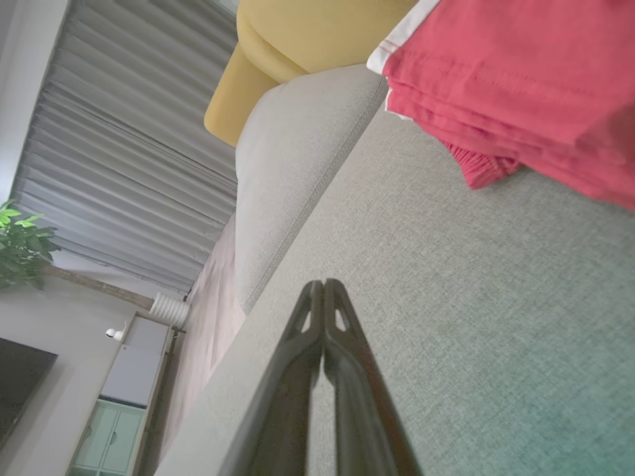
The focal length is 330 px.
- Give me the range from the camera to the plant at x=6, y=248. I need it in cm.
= 267.6
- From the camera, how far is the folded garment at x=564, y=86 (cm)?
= 10.8
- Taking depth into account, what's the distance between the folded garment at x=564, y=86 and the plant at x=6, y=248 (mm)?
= 3728
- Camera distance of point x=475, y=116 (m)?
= 0.143
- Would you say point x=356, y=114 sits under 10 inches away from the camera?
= No.
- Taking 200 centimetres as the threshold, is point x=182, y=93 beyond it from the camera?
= Yes.
